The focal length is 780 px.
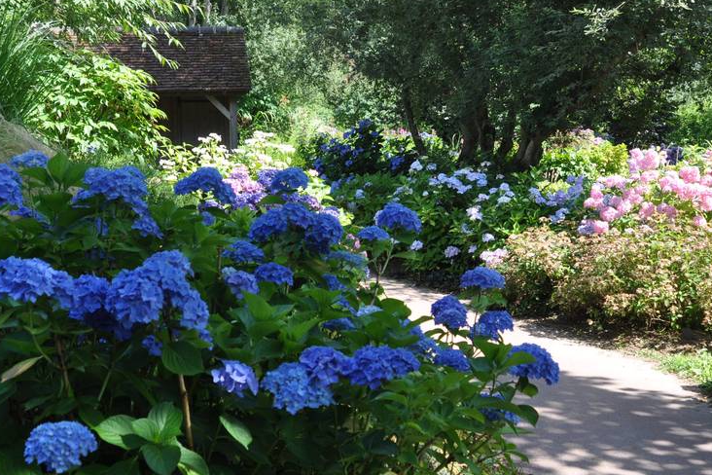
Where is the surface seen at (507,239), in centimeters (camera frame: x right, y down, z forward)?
(161, 3, 837)

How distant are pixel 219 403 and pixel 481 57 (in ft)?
29.3

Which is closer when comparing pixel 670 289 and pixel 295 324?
pixel 295 324

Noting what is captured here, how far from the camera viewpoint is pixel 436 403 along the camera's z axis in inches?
77.8

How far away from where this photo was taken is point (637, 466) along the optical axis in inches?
161

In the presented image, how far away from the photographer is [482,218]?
905 centimetres

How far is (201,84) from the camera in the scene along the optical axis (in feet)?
61.7

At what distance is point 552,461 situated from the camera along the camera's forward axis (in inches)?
163

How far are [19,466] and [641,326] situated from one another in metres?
6.08

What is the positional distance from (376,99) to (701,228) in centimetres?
1382

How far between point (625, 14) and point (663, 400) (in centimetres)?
507

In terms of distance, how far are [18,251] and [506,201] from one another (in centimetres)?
762

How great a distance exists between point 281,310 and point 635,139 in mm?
15907

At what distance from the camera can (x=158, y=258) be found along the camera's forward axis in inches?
61.7

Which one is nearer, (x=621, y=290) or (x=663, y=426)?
(x=663, y=426)

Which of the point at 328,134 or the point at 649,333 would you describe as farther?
the point at 328,134

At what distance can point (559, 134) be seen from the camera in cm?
1128

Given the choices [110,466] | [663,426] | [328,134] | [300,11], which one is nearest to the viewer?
[110,466]

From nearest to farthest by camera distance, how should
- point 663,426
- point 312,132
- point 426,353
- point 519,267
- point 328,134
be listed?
1. point 426,353
2. point 663,426
3. point 519,267
4. point 328,134
5. point 312,132

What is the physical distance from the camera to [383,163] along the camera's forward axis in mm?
13535

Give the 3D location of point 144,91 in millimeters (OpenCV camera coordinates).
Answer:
(-2435, -1672, 8995)

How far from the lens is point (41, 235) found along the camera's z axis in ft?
6.86

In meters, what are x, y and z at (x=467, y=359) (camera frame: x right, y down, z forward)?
(0.33, 0.36, 2.30)
